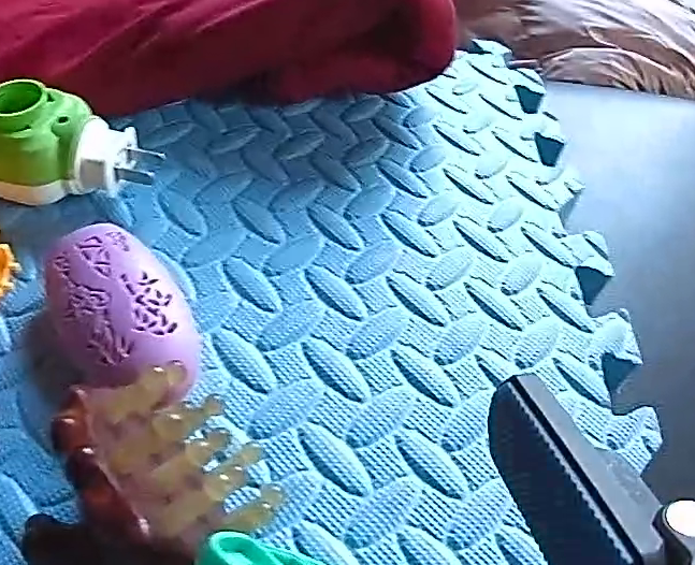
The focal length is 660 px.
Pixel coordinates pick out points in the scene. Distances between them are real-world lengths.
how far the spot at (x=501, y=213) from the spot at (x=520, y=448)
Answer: About 20.3 cm apart.
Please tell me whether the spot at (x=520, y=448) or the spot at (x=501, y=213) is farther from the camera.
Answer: The spot at (x=501, y=213) sits farther back.
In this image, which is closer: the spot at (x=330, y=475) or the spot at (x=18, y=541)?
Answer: The nearer one is the spot at (x=18, y=541).
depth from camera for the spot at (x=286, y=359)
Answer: Maybe 23.0 cm.
